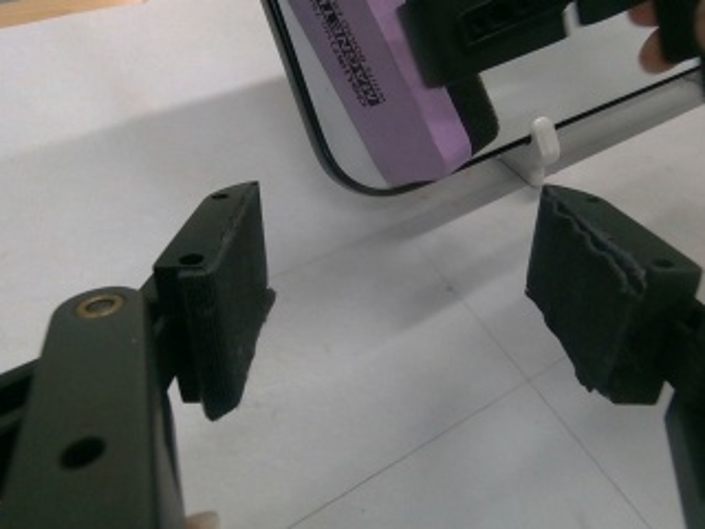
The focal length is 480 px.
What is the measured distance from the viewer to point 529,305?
0.665ft

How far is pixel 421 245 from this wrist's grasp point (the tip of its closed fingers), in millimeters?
119

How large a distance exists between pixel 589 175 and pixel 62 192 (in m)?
0.275

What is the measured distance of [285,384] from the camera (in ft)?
0.596

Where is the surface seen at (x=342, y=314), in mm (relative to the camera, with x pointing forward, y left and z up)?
(201, 4, -21)

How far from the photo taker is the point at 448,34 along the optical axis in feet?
0.404

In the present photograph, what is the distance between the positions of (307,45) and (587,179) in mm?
164

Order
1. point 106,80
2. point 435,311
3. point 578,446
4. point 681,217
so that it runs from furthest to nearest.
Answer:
point 106,80 > point 681,217 > point 435,311 > point 578,446

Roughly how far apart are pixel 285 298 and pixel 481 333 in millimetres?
83

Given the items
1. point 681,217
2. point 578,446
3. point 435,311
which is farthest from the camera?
point 681,217

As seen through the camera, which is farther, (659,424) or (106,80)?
(106,80)

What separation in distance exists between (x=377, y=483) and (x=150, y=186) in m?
0.183

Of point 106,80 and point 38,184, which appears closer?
point 38,184

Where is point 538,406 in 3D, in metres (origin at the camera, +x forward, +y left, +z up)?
(0.176, -0.070, -0.053)

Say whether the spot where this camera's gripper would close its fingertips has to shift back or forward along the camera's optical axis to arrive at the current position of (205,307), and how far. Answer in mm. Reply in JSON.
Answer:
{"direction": "back", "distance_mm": 41}

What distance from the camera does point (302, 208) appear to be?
239 mm

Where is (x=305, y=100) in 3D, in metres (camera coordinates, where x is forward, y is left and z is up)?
(0.188, 0.018, 0.064)

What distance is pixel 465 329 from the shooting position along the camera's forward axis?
0.196m

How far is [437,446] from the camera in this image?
167 mm

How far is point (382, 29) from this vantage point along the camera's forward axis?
0.144m

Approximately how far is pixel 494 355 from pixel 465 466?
1.79 inches

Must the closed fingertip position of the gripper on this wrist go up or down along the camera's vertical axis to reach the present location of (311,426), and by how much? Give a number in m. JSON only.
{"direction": "down", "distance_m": 0.063}

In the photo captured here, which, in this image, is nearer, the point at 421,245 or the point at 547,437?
the point at 547,437

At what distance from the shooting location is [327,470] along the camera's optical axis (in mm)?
163

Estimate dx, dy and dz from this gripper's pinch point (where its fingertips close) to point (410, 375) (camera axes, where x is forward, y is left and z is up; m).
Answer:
(0.076, -0.014, -0.047)

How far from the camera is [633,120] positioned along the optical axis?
0.929 feet

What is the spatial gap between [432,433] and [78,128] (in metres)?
0.254
